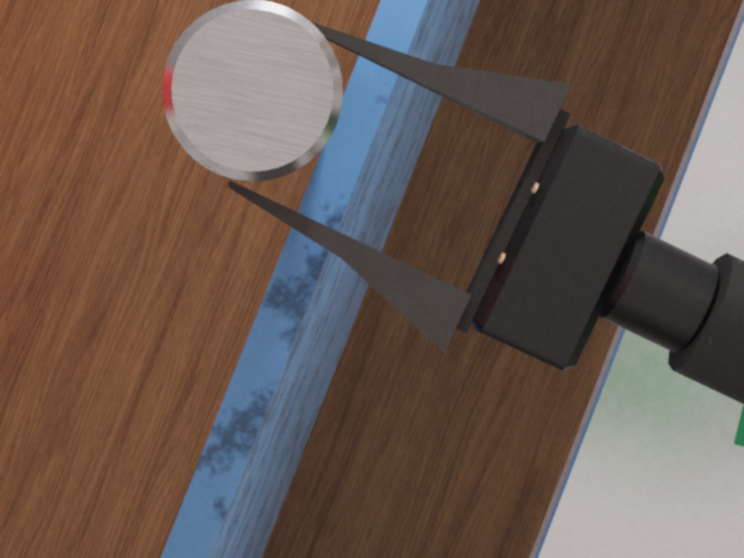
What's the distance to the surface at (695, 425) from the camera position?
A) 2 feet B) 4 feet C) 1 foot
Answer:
B
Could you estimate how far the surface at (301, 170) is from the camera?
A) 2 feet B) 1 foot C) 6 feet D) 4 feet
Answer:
C
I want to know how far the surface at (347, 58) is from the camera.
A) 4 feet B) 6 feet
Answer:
B
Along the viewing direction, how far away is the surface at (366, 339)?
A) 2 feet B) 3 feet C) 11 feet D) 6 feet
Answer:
D
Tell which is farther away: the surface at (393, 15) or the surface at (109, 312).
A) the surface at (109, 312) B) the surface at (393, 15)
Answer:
A
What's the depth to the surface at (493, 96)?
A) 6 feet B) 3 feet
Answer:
B
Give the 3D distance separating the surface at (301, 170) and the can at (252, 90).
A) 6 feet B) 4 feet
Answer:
B
